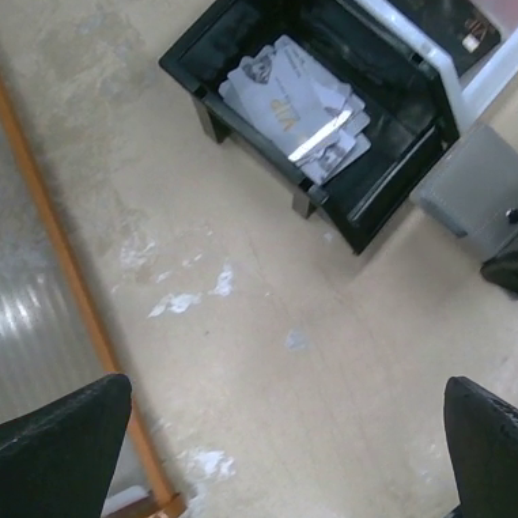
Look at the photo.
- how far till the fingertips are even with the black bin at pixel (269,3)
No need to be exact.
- approx. 34 cm
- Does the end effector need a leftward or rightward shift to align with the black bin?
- left
